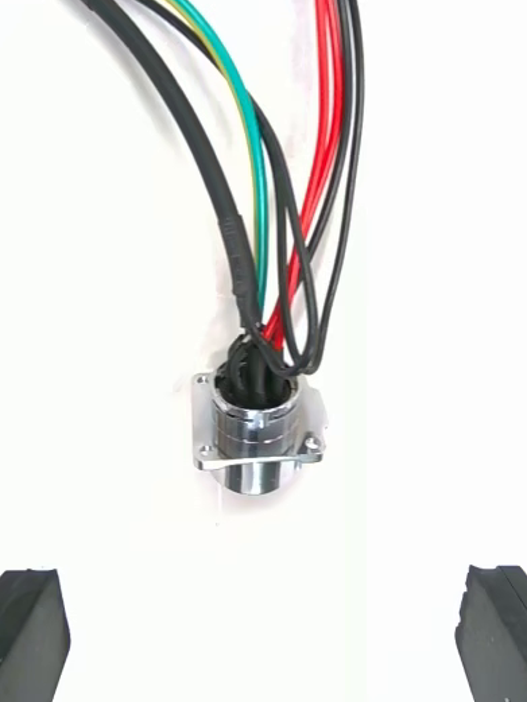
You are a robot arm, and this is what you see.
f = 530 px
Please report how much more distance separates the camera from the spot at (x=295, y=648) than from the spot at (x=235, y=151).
4.1 cm
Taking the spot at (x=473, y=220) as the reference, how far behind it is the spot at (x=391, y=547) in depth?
2.7 cm
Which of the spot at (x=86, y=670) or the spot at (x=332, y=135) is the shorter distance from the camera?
the spot at (x=332, y=135)
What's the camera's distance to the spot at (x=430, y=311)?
14.8 cm
